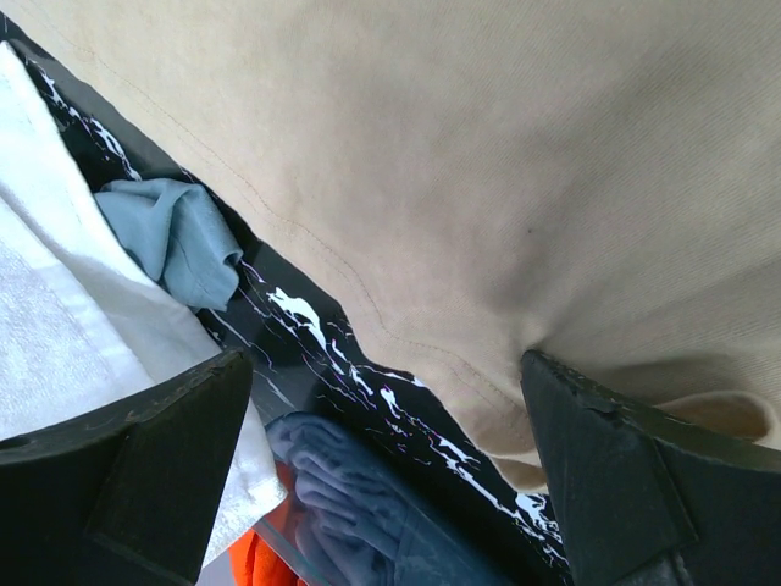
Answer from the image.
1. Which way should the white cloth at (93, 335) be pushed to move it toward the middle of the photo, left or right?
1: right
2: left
1: right
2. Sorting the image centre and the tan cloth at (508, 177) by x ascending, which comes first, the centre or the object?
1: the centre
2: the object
1: the centre
